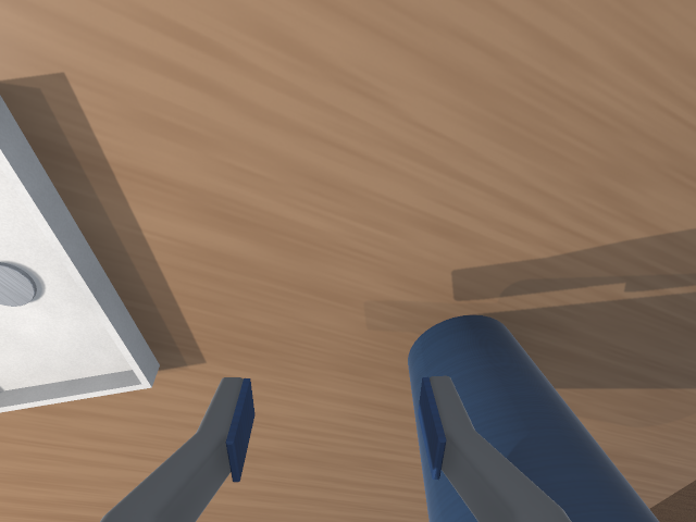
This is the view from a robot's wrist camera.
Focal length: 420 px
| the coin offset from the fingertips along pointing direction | 3 centimeters. |
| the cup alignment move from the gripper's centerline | Right: 6 centimeters; down: 1 centimeter. |
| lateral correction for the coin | Left. |
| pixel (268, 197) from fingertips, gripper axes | Left: 2 centimeters; up: 5 centimeters; forward: 4 centimeters. |
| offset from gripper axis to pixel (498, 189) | Right: 6 centimeters; up: 5 centimeters. |
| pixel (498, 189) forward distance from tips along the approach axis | 5 centimeters. |
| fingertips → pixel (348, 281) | 5 centimeters. |
